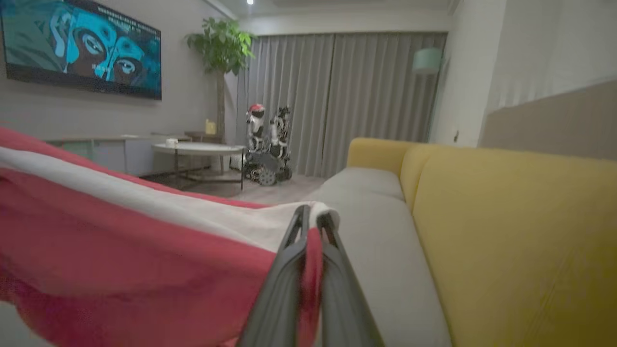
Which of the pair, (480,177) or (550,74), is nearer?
(480,177)

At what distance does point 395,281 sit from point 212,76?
139.95 inches

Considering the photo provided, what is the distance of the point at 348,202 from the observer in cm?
115.7

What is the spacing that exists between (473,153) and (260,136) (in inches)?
125.44

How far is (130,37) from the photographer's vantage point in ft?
6.92

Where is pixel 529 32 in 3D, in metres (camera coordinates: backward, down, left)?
(-1.199, -0.861, -1.177)

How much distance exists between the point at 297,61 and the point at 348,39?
77.4cm

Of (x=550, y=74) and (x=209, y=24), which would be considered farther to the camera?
(x=209, y=24)

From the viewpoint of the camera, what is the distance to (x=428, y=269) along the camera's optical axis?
0.67 metres

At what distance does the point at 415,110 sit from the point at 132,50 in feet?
10.51

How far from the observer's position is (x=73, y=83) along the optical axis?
176.9 cm

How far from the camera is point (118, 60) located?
2.05m

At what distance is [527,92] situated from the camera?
1.22 meters

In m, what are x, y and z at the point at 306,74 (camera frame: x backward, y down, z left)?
(-3.467, -1.729, 0.037)

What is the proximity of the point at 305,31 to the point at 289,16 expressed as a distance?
336mm

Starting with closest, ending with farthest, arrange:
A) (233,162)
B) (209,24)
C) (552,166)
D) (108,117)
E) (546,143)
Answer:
(552,166)
(546,143)
(108,117)
(209,24)
(233,162)

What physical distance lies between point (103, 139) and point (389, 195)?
2.19 metres

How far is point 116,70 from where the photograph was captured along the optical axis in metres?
2.05

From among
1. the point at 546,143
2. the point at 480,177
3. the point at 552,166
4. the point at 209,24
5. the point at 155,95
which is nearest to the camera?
the point at 552,166

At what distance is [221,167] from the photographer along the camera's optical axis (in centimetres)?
320.4

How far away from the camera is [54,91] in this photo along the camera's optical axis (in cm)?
169.1

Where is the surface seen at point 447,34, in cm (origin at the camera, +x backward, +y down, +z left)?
(-287.4, -196.1, -170.9)

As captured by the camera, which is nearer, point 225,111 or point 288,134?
point 288,134
